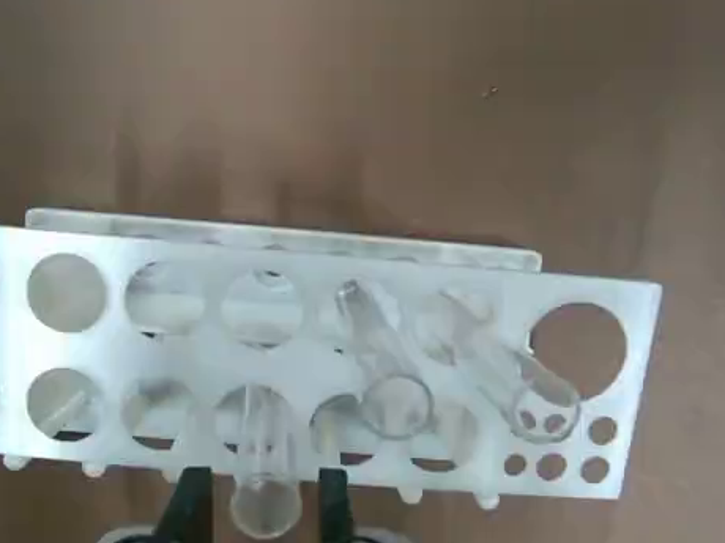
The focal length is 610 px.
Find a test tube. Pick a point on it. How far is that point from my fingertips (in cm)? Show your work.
Where the fingertips would meet: at (266, 501), depth ~ 15.6 cm
Test tube: at (396, 408), depth ~ 17.4 cm
Forward = object depth - fingertip depth = 17.4 - 15.6 = 1.8 cm
Right of the fingertips ~ 3.6 cm
Down from the fingertips ~ -2.1 cm
Total distance = sqrt(forward**2 + right**2 + down**2) = sqrt(1.8**2 + 3.6**2 + (-2.1)**2) = 4.5 cm
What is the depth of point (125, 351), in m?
0.177
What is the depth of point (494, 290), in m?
0.175
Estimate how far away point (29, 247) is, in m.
0.172
